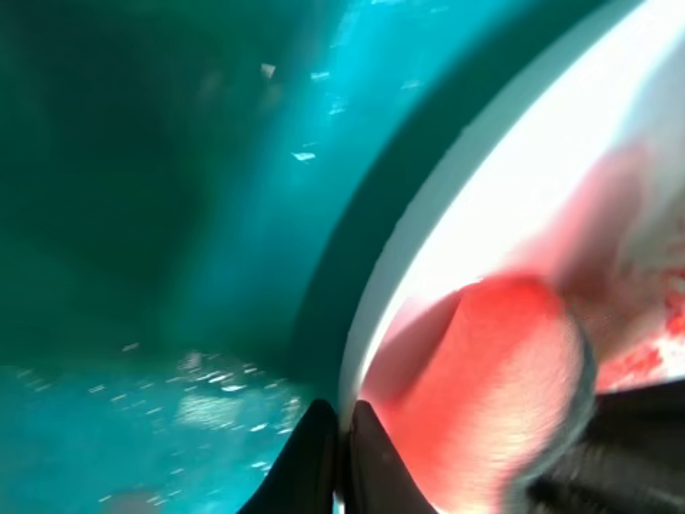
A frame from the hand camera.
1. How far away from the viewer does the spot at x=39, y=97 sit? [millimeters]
about 62 mm
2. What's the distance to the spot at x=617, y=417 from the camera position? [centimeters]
about 10.6 cm
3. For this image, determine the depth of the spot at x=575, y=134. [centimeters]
about 9.0 cm
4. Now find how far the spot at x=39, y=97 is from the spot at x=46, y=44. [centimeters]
about 0.7 cm
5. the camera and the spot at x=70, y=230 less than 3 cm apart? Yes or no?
no
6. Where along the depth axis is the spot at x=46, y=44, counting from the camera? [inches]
about 2.3 in
